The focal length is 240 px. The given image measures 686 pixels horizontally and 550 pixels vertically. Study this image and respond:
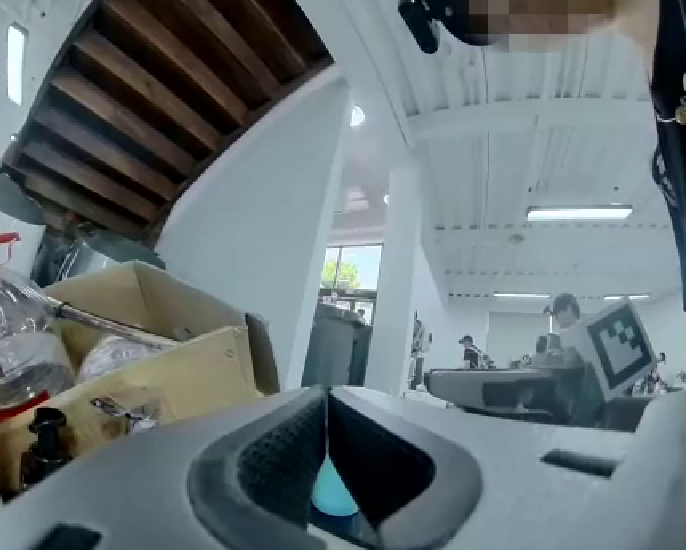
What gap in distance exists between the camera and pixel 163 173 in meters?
1.459

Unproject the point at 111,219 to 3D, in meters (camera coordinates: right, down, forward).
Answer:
(-1.901, -0.459, 1.452)

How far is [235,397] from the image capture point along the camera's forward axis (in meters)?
0.356

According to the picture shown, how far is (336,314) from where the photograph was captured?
121.8cm

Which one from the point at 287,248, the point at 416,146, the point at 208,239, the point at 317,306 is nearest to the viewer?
the point at 287,248

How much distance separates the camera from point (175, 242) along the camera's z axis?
1.638 m

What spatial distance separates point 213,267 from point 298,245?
0.601 meters

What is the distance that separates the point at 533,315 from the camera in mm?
3945

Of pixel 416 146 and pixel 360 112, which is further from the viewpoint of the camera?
pixel 416 146

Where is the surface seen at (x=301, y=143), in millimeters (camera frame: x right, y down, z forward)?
(-232, -772, 1285)

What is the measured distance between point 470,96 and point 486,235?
6.792 feet

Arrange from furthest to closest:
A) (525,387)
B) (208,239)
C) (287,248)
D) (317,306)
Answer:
(208,239)
(317,306)
(287,248)
(525,387)

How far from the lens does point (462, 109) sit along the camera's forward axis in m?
1.518

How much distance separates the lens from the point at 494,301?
4098mm

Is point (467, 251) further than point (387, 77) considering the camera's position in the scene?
Yes

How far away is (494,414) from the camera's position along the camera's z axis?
0.146 metres

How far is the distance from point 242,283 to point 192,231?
0.839 metres

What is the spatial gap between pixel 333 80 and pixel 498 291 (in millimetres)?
3958

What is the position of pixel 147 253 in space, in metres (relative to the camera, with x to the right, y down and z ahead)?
(-1.031, -0.114, 1.044)

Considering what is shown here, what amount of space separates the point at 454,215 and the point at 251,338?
10.310 ft

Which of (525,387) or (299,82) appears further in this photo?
(299,82)

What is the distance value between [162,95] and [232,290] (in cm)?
129.8

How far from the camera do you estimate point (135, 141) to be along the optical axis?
3.650 ft
